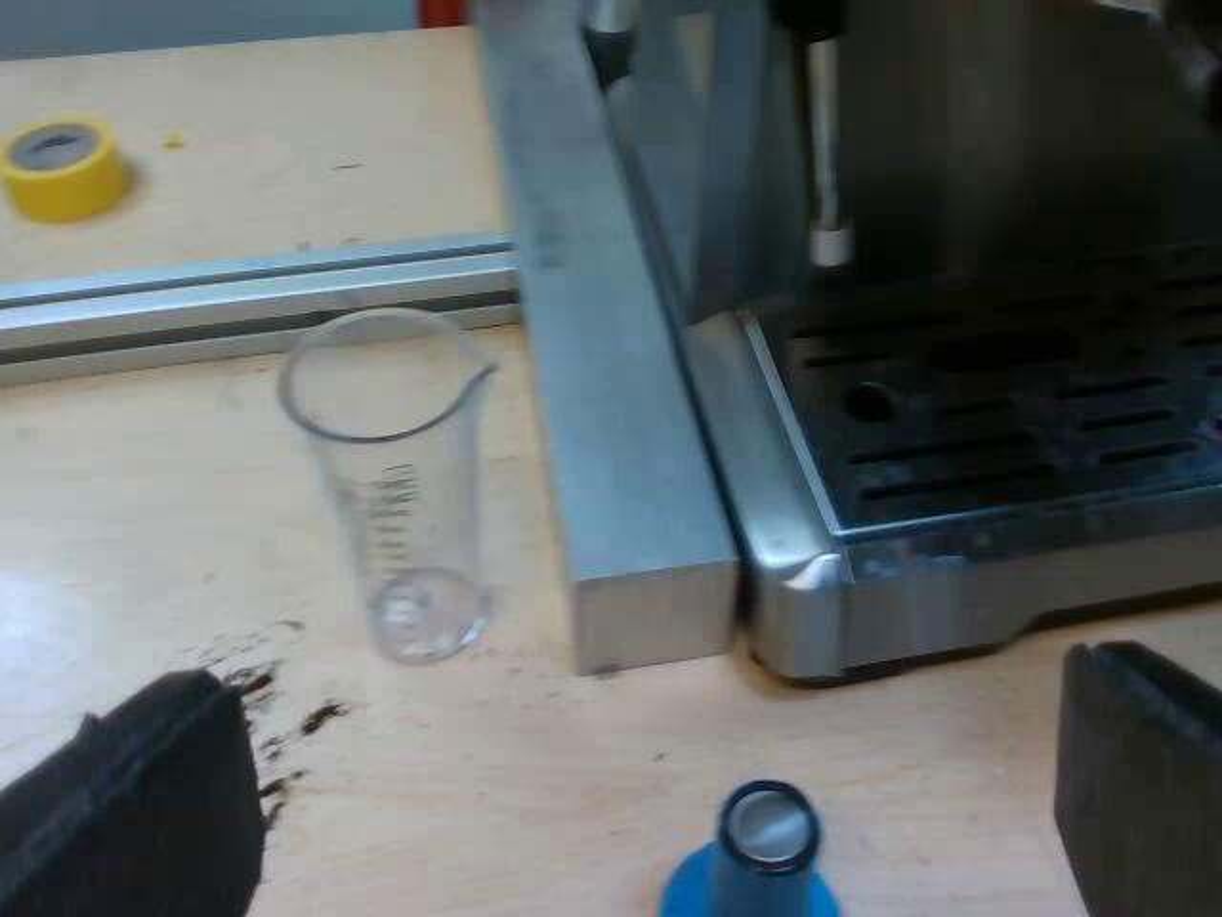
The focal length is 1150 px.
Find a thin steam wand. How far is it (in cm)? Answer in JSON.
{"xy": [825, 144], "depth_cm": 37.4}
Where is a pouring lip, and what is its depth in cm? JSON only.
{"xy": [478, 383], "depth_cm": 31.2}
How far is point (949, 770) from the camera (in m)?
0.366
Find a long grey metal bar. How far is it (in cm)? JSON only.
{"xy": [611, 381], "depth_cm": 41.4}
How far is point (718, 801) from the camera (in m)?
0.359
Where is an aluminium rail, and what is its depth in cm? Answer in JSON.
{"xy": [249, 287], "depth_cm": 48.3}
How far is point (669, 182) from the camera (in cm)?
43.7
